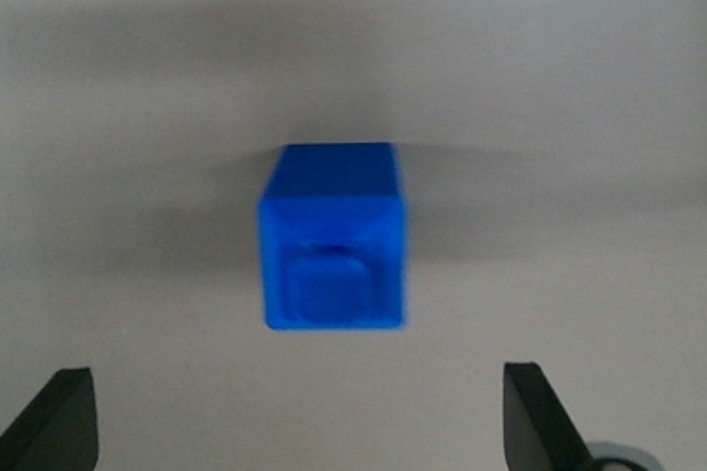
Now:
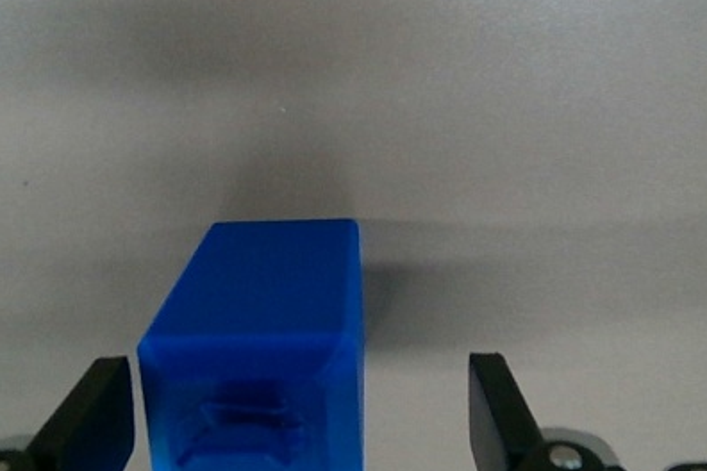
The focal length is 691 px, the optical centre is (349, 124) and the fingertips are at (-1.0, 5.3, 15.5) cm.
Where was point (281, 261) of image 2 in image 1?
[342, 164]
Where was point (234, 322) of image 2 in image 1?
[321, 191]
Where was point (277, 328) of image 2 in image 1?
[350, 194]
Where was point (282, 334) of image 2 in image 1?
[355, 197]
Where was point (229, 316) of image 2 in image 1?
[316, 189]
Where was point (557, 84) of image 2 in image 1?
[541, 46]
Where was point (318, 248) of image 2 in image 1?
[370, 155]
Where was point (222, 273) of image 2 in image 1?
[302, 170]
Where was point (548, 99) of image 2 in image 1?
[534, 57]
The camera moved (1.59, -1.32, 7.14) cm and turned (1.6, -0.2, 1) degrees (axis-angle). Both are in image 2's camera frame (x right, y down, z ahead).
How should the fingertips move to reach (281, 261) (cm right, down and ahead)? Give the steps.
Match in image 1: (342, 164)
Lens distortion: small
Without the rotation = (342, 164) rotated by (-1.6, 0.2, -1) degrees = (345, 183)
Shift in y = 183 - 261 = -78 px
Pixels from centre = 183 - 124 = 59 px
Depth = (focal length × move down - pixels from centre × move ahead) / shift = (691 × (-1.32) - 59 × 7.14) / (-78) = (-912.12 - 421.26) / (-78) = -1333.38 / (-78) = 17.1 cm
Right of the camera = (x - centre x) × depth / focal length = (281 - 349) × 17.1 / 691 = -1.7 cm
Down from the camera = (y - centre y) × depth / focal length = (261 - 124) × 17.1 / 691 = 3.4 cm
Offset = (right, down, depth) - fingertips = (-1.7, 3.4, 17.1) - (-1.0, 5.3, 15.5) = (-0.7, -1.9, 1.6) cm
Between the fingers? no
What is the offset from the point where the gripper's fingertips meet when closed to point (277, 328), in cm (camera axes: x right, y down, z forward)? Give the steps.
Match in image 1: (350, 194)
Lens distortion: small
Without the rotation = (350, 194) rotated by (-1.6, 0.2, -1) degrees = (354, 214)
Shift in y = 214 - 328 = -114 px
Pixels from centre = 214 - 124 = 90 px
Depth = (focal length × move down - pixels from centre × move ahead) / shift = (691 × (-1.32) - 90 × 7.14) / (-114) = (-912.12 - 642.6) / (-114) = -1554.72 / (-114) = 13.6 cm
Right of the camera = (x - centre x) × depth / focal length = (277 - 349) × 13.6 / 691 = -1.4 cm
Down from the camera = (y - centre y) × depth / focal length = (328 - 124) × 13.6 / 691 = 4.0 cm
Offset = (right, down, depth) - fingertips = (-1.4, 4.0, 13.6) - (-1.0, 5.3, 15.5) = (-0.4, -1.3, -1.9) cm
Between the fingers? maybe
